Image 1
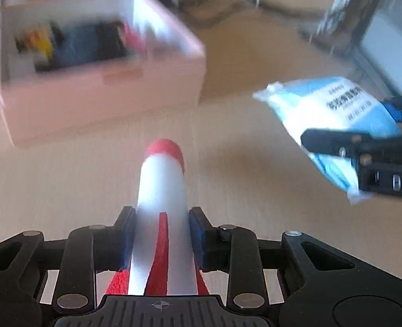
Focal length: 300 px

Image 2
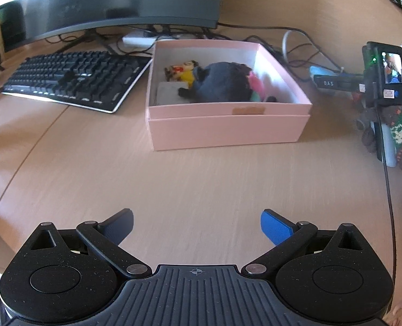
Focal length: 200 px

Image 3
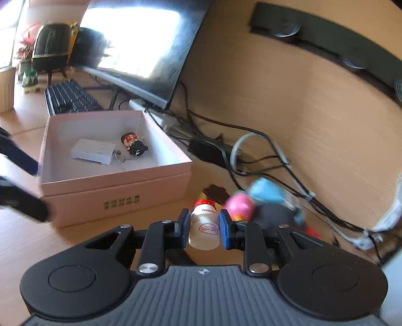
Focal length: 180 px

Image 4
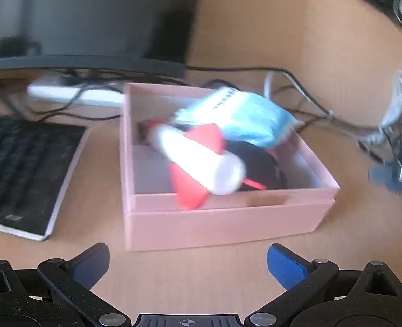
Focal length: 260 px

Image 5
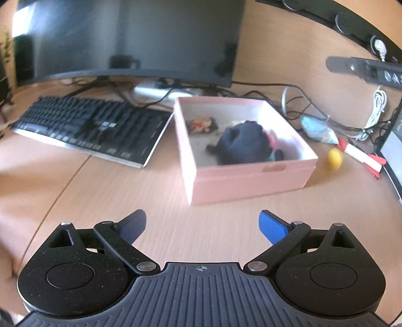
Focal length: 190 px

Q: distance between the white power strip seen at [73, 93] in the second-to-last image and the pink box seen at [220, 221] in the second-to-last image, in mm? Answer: 307
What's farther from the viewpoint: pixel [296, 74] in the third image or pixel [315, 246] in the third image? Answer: pixel [296, 74] in the third image
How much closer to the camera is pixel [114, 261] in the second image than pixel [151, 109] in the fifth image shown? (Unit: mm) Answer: 272
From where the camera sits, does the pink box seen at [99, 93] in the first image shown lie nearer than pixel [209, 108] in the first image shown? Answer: yes
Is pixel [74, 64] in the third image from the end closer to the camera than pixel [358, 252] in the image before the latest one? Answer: no
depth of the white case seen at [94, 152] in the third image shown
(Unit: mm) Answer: 278
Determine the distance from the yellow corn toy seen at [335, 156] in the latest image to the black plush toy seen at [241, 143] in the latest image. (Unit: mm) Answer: 279
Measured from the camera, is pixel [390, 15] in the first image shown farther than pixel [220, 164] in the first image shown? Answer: yes
